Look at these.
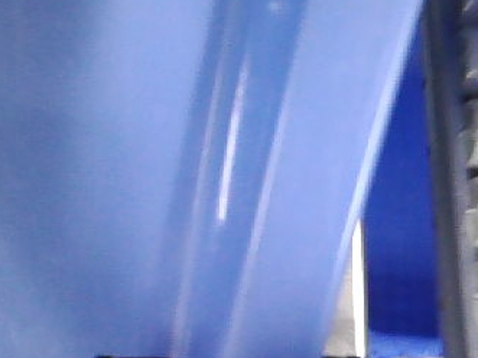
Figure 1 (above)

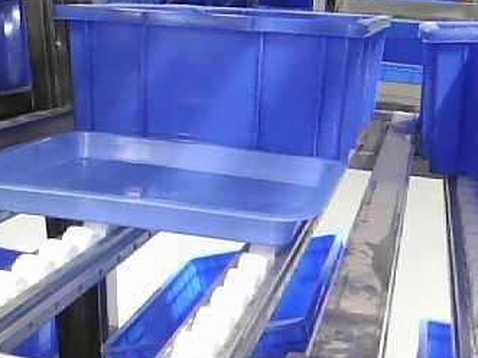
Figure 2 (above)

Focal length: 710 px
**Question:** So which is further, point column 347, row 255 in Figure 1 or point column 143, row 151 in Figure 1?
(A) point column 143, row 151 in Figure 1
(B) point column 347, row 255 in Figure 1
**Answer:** A

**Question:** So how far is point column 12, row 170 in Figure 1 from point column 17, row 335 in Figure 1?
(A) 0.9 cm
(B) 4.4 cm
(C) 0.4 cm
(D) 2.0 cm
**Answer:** B

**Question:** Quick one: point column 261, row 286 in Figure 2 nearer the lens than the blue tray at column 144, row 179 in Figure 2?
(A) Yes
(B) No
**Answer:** A

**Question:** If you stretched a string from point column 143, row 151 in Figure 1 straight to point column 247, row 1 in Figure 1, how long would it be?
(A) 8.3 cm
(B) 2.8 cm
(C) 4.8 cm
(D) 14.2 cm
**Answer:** C

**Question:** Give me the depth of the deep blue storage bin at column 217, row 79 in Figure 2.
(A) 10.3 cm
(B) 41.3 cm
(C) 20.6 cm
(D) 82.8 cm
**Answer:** D

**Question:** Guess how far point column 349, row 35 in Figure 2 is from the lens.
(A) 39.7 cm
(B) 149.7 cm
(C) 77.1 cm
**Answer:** C

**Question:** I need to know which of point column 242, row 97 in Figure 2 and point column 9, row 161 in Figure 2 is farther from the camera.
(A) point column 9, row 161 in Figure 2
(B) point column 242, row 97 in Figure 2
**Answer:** B

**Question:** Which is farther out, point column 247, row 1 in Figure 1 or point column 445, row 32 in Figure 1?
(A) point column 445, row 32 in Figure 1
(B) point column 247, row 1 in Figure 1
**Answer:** A

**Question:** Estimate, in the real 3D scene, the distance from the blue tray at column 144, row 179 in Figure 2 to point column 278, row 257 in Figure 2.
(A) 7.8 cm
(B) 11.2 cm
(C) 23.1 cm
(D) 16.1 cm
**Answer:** C

